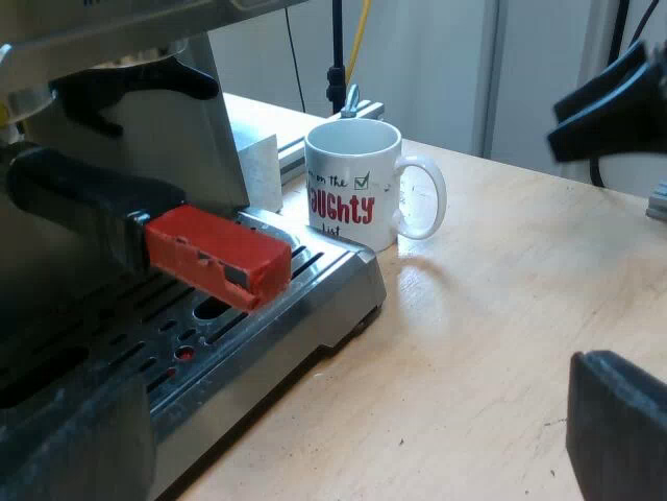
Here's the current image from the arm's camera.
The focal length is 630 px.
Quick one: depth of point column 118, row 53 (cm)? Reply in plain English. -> The distance from the camera to point column 118, row 53 comes out to 25.0 centimeters.
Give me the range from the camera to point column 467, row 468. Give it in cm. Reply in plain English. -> Point column 467, row 468 appears at a camera distance of 35.6 centimeters.
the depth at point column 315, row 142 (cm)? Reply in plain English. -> Relative to the camera, point column 315, row 142 sits at a depth of 54.0 centimeters.
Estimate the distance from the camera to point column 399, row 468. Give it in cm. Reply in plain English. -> Seen from the camera, point column 399, row 468 lies at a depth of 35.7 centimeters.
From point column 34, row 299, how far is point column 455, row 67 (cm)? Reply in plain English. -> The estimated distance from point column 455, row 67 to point column 34, row 299 is 129.8 centimeters.
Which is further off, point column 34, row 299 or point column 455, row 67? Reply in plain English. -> As for point column 34, row 299 and point column 455, row 67, the farther away is point column 455, row 67.
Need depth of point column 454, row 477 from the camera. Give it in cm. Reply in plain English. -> From where the picture was taken, point column 454, row 477 is about 35.2 centimeters away.
